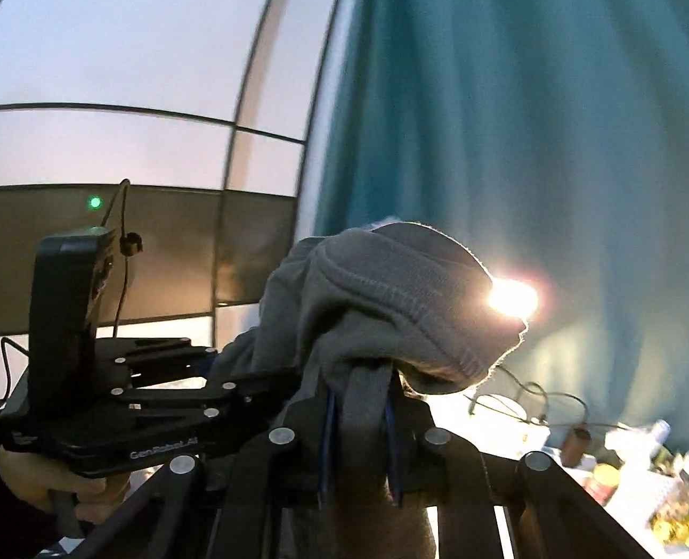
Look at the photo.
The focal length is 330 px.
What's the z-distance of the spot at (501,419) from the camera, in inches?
20 inches

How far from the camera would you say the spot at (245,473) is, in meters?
0.07 meters

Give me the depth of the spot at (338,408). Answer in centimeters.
11 centimeters

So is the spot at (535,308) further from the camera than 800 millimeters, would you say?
no

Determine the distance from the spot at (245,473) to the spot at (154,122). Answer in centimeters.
78 centimeters

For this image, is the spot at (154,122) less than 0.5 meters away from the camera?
no

